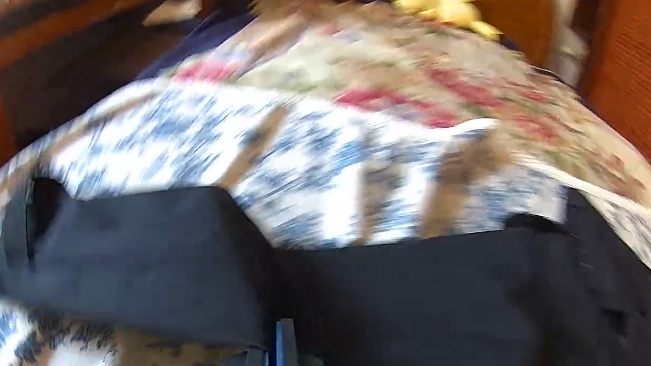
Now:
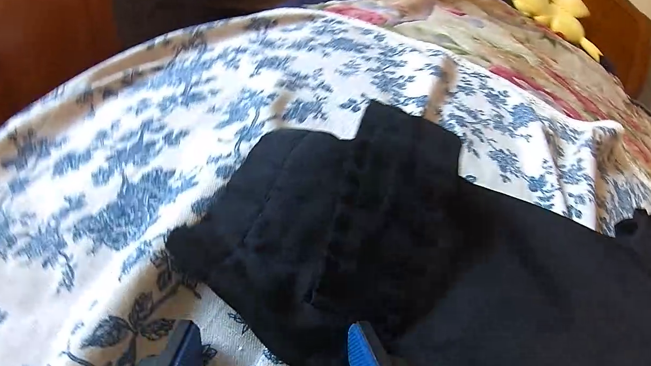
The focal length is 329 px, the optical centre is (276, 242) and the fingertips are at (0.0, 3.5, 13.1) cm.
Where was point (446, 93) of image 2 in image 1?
[252, 163]
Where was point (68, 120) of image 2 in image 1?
out of view
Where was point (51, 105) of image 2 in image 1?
out of view
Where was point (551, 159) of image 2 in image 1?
[360, 208]
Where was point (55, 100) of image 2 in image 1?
out of view
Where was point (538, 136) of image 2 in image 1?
[351, 182]
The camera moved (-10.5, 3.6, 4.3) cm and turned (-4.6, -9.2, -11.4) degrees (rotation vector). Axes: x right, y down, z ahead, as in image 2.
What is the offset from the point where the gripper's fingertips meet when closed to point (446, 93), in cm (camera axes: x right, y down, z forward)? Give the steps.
Match in image 1: (252, 163)
Lens distortion: too large to triangulate
Depth ≈ 22.4 cm
Right of the camera ≈ 13.9 cm
Down from the camera ≈ -12.2 cm
From the fingertips = (right, down, depth) - fingertips = (13.9, -12.2, 22.4) - (0.0, 3.5, 13.1) = (13.9, -15.7, 9.3) cm
Between the fingers? no
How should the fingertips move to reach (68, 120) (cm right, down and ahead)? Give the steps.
Match in image 1: out of view, so can't triangulate
Depth ≈ 17.2 cm
Right of the camera ≈ -13.6 cm
Down from the camera ≈ -8.0 cm
From the fingertips = (right, down, depth) - fingertips = (-13.6, -8.0, 17.2) - (0.0, 3.5, 13.1) = (-13.6, -11.5, 4.1) cm
Between the fingers? no
